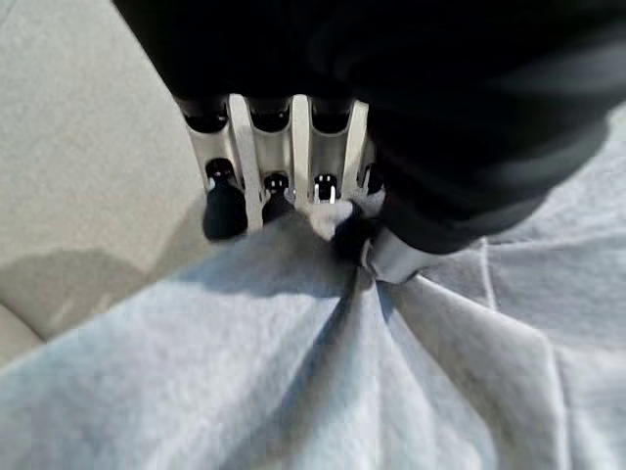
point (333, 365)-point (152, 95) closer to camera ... point (333, 365)
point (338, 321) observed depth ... 0.095 metres
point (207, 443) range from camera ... 0.068 metres
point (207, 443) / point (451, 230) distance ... 0.071 metres
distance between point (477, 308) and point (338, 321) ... 0.051 metres
